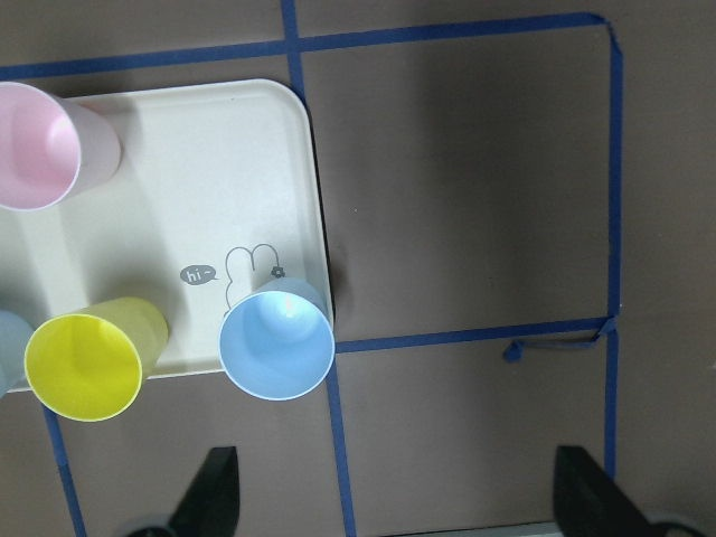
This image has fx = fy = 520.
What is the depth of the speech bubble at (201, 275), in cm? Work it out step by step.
Real span ~ 2.4 cm
Endpoints: (180, 275), (215, 275)
Span in pixels = 215 - 180 = 35 px
Depth = focal length * real span / span in pixels = 520 * 2.4 / 35 = 35.7 cm
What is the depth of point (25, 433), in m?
0.390
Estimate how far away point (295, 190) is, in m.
0.349
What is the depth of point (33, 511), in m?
0.407
